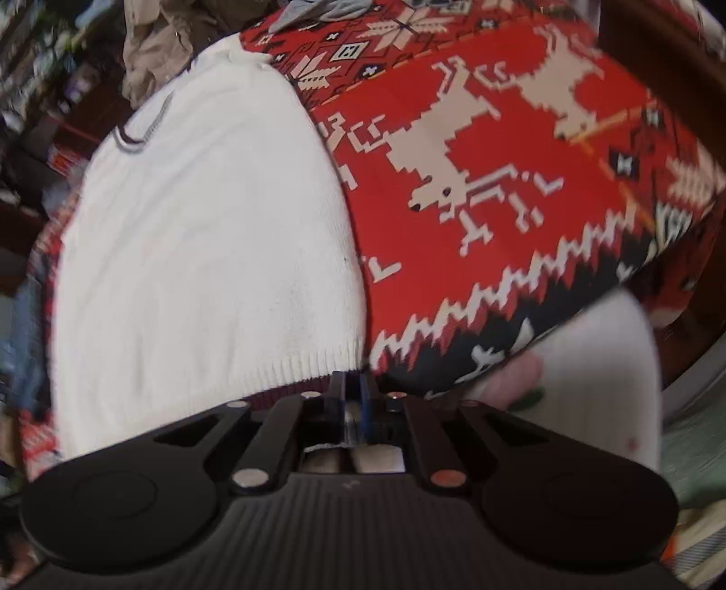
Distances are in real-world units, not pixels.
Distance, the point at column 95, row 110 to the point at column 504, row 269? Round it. A string stretched from the point at column 95, row 110 to the point at column 504, row 269 would measure 2.03 metres.
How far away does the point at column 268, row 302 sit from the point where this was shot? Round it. The depth at the point at column 268, row 302 is 0.21 metres.
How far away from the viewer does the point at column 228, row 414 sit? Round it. Along the camera's viewing axis, the point at column 228, row 414 is 0.08 metres out.
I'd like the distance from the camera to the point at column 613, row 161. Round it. The point at column 613, row 161 lies at roughly 0.15 metres from the camera.
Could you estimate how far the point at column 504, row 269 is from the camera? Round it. The camera sees the point at column 504, row 269 at a depth of 0.17 metres.
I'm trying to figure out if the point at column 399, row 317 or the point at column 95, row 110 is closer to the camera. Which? Of the point at column 399, row 317 and the point at column 95, row 110, the shallower in depth is the point at column 399, row 317.
